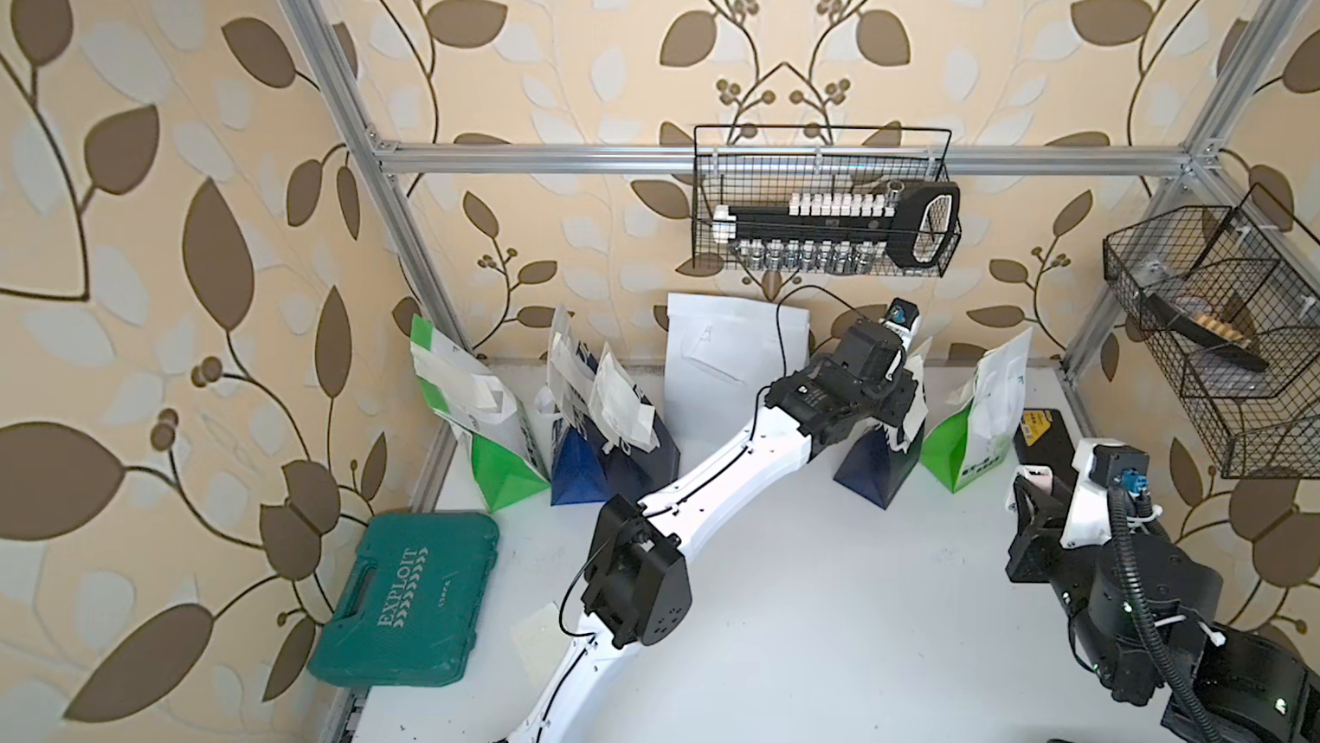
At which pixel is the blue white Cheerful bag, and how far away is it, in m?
(580, 473), 1.008 m
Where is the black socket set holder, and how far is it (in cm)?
(913, 223), 84.7 cm
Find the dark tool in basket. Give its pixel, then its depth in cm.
(1196, 317), 76.1 cm
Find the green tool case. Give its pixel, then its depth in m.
(410, 609), 0.872 m
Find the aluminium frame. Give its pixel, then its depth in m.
(1188, 168), 0.926 m
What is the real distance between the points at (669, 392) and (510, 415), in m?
0.260
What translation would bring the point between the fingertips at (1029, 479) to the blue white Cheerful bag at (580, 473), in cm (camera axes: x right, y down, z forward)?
-53.0, 2.2, 38.5
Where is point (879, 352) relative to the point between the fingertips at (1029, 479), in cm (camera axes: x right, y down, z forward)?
-13.5, -12.9, 4.8
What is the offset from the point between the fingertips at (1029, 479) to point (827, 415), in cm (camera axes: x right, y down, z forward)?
-19.6, -6.3, 1.6
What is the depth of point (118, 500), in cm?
57.3
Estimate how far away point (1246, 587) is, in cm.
84.9
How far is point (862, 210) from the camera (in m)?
0.837
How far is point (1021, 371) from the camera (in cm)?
94.7
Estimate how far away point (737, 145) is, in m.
0.935
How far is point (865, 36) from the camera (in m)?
0.818
